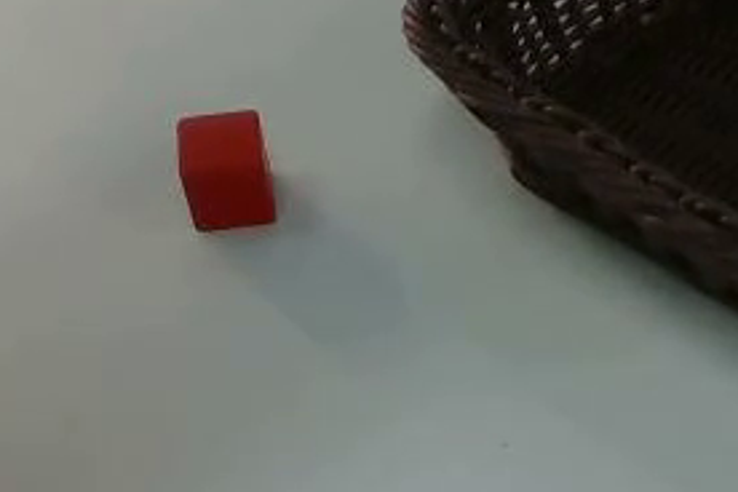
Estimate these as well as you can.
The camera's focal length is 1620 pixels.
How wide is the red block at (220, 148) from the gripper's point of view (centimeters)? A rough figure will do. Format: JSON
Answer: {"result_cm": 3}
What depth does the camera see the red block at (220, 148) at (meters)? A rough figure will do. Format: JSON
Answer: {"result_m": 0.58}
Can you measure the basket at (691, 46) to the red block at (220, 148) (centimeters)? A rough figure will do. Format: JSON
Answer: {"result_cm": 19}
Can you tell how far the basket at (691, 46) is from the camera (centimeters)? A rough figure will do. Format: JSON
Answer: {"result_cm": 62}
